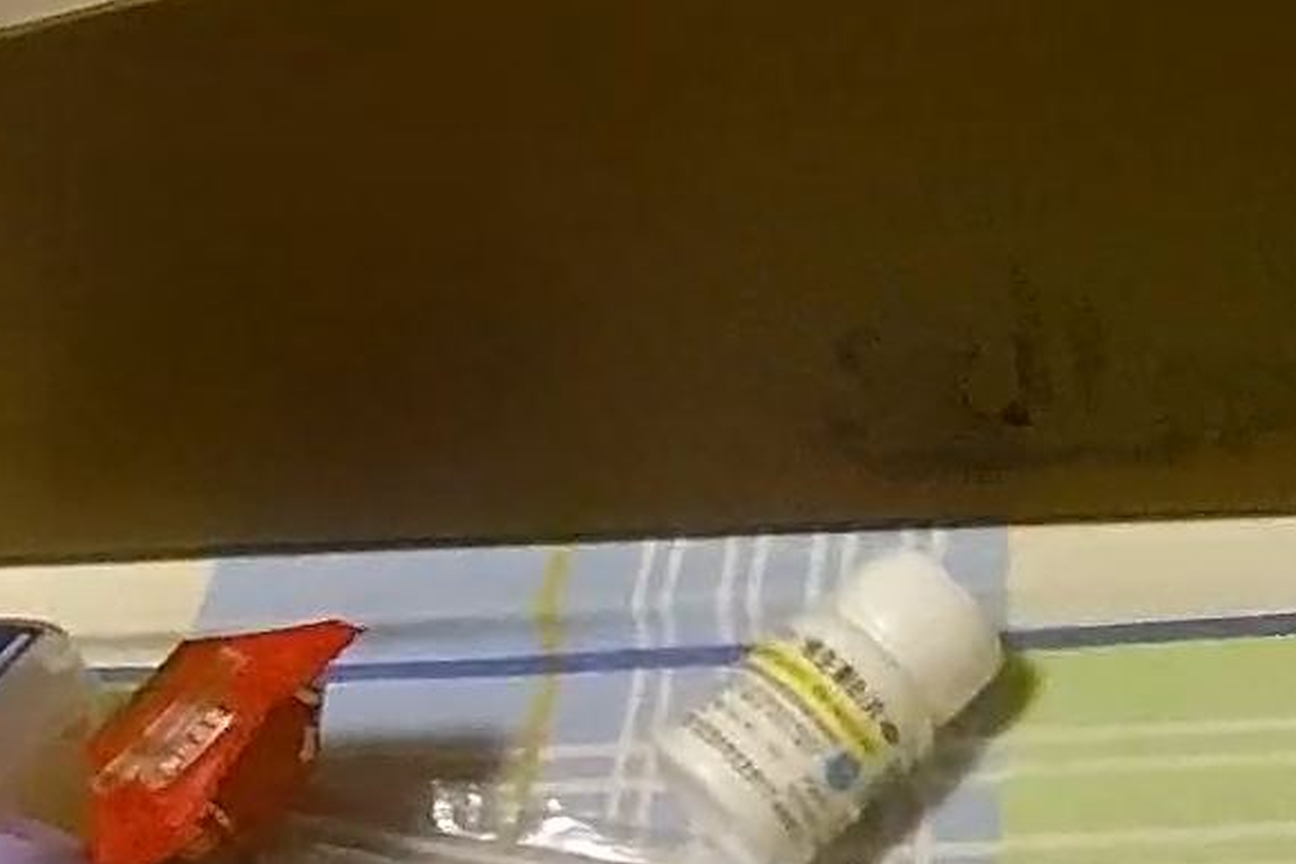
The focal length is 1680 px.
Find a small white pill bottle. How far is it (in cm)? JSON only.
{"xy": [859, 684], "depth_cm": 23.1}
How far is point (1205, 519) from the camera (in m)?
0.26
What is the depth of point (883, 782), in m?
0.24
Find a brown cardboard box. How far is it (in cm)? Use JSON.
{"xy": [870, 168], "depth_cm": 20.4}
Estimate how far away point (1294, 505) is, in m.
0.26
